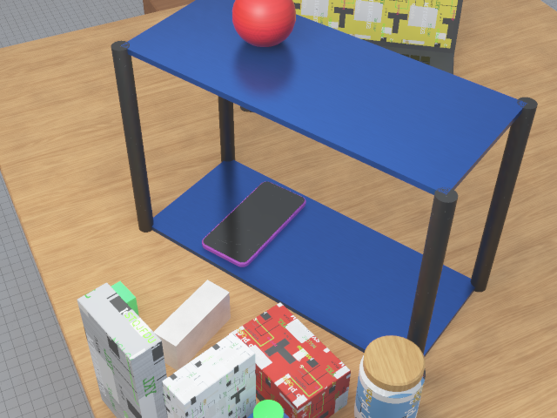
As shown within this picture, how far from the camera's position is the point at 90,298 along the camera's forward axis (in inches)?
32.31

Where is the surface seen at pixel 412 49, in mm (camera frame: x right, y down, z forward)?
(243, -291, 1475)

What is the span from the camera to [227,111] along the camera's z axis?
1182 mm

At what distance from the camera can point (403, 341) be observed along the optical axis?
87.3cm

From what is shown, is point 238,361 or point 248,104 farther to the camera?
point 248,104

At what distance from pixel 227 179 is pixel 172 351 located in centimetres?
34.2

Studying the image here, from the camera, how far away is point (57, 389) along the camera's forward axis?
1700mm

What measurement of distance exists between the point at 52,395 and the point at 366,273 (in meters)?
0.898

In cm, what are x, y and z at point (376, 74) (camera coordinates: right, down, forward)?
(11.0, -15.1, 90.9)

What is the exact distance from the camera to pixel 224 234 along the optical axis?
1.121m

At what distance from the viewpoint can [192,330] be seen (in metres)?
0.959

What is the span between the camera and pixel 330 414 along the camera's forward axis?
92.8 cm

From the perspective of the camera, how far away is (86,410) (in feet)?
5.460

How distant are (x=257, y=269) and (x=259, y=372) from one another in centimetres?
20.8

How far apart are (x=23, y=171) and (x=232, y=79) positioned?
48.6cm

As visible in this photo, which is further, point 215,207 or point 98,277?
point 215,207

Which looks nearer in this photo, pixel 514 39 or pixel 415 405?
pixel 415 405

